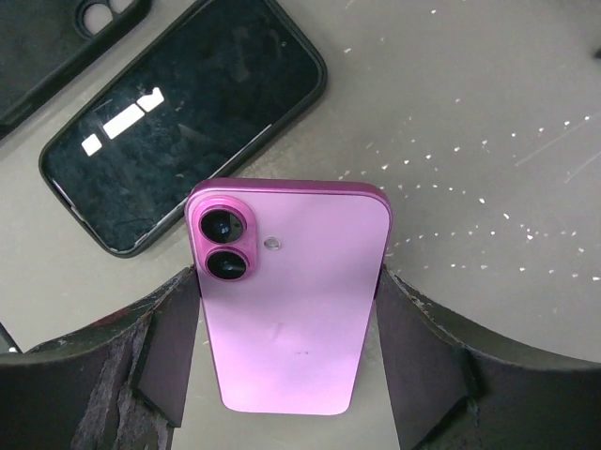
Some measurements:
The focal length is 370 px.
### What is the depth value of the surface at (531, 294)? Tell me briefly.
The surface at (531, 294) sits about 7.9 in away.

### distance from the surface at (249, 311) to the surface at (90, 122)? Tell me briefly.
Roughly 5.2 in in a straight line.

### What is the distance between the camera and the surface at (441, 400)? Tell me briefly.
Roughly 3.3 in.

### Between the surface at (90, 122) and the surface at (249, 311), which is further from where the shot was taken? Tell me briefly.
It would be the surface at (90, 122).

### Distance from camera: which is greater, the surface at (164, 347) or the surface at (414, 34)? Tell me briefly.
The surface at (414, 34) sits farther back.

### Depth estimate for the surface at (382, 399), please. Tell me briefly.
Roughly 8.3 in.

